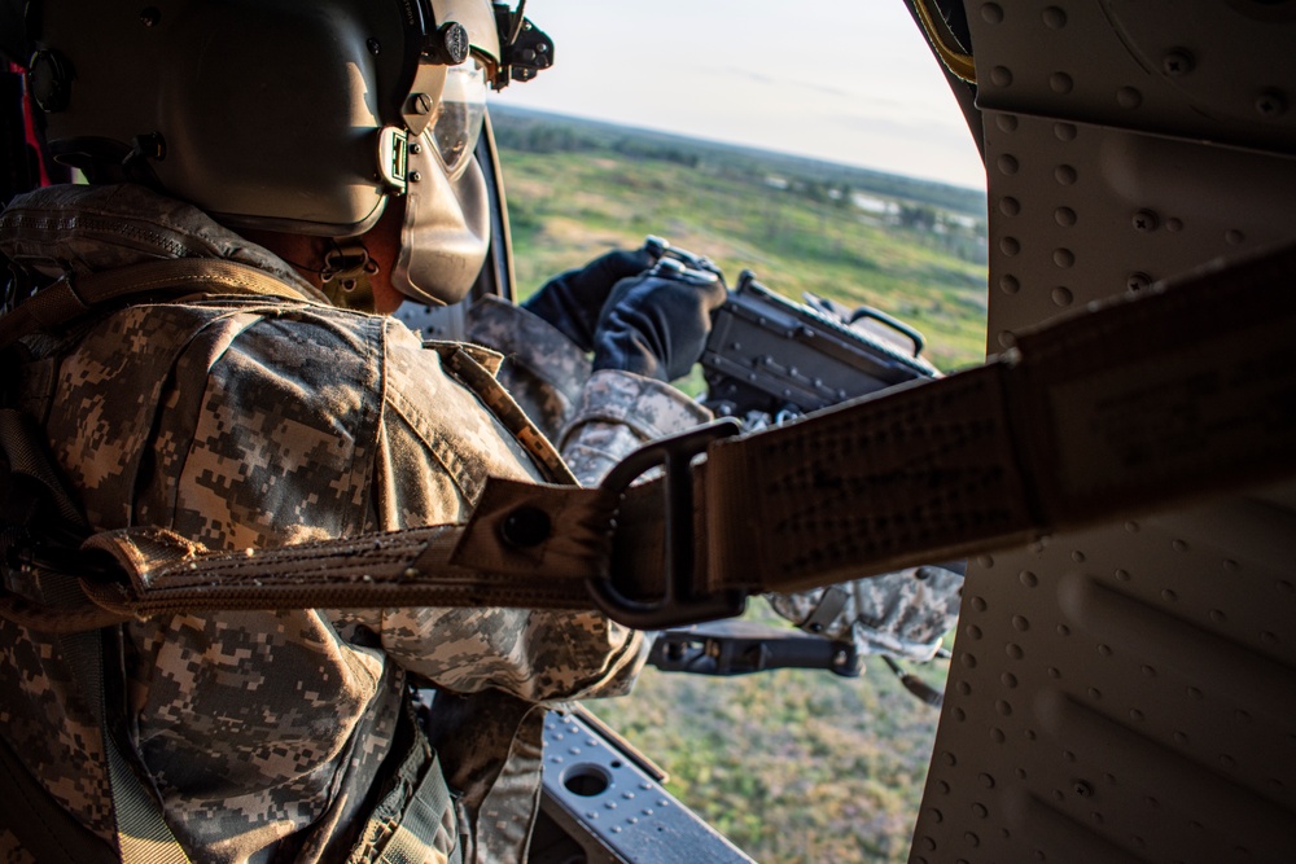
Need depth of the black glove near (585, 293) from the camera. Measure in cm.
I'd estimate 134.5 centimetres.
How far away does the machine gun near (793, 346) sit from the point where this was shot (cm)?
Looks like 135.8 centimetres.
Based on this photo, what's the distance between the machine gun near (793, 346) and the black glove near (585, 293) (cm)?
approx 21.2 centimetres
